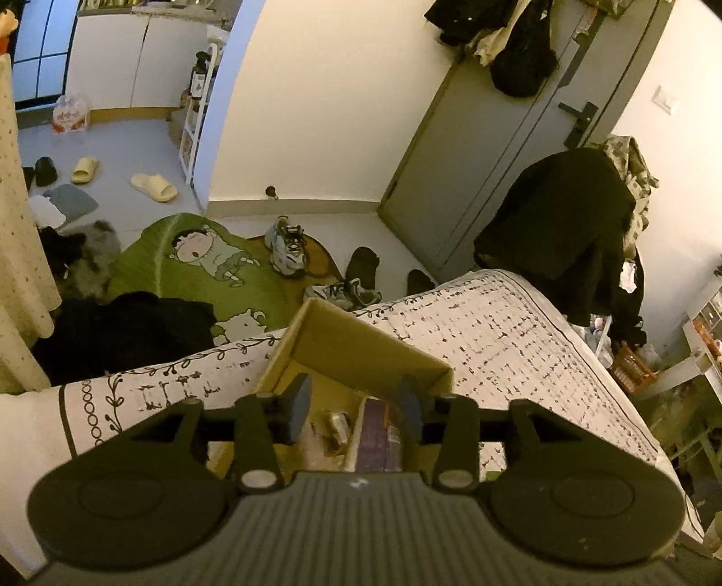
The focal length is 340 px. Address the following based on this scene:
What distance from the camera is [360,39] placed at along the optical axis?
979 mm

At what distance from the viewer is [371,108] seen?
49.98 inches

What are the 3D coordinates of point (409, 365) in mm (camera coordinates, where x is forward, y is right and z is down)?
(322, 50, 64)

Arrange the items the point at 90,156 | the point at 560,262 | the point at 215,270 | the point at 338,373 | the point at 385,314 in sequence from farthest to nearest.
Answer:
1. the point at 90,156
2. the point at 215,270
3. the point at 560,262
4. the point at 385,314
5. the point at 338,373

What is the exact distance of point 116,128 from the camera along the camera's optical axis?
4.672ft

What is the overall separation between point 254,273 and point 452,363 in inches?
32.09

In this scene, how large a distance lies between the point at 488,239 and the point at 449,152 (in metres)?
0.783

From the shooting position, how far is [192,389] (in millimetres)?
284

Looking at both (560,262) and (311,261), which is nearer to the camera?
(560,262)

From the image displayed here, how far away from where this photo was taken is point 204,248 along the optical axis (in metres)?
1.086

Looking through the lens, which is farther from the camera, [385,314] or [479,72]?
[479,72]

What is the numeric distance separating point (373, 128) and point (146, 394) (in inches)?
56.02

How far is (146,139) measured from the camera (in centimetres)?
145.2

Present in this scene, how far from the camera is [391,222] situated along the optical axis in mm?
1739

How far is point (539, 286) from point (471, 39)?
3.373 feet

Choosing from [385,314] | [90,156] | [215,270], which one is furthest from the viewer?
[90,156]

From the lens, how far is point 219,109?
100.1 centimetres

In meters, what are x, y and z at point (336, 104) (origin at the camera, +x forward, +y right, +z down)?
(1.168, -0.085, -0.776)

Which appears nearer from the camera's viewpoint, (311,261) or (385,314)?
(385,314)

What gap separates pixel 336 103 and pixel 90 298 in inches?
43.99

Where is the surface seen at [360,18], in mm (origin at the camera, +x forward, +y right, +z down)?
(902, 9, -1028)

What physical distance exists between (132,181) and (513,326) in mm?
1493

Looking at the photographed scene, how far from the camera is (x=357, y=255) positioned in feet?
4.497
